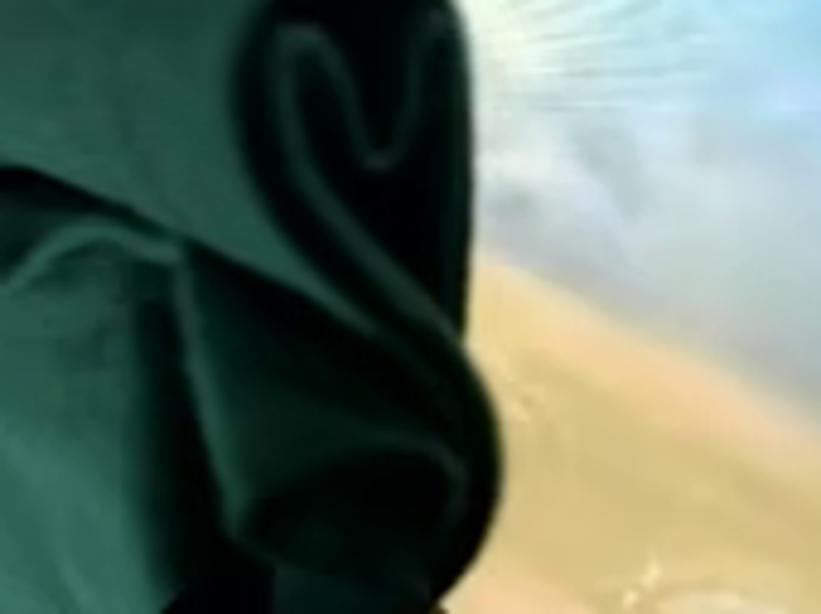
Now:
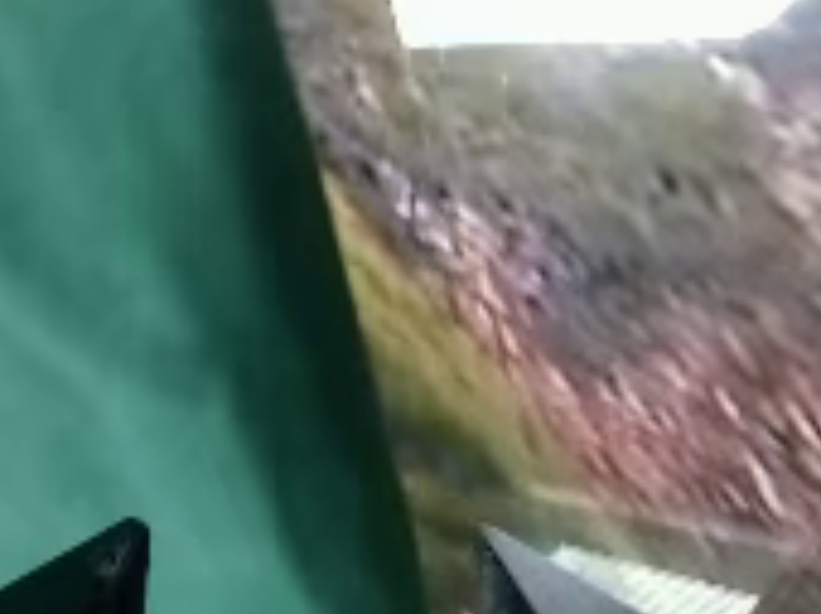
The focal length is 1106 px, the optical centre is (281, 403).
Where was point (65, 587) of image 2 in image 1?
on the gripper
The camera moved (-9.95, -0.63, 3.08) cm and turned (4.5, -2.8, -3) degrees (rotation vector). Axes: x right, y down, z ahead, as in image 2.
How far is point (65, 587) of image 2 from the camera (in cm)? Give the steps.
In image 1: it moves with the camera, so can't triangulate
Depth by eye ≈ 15.9 cm
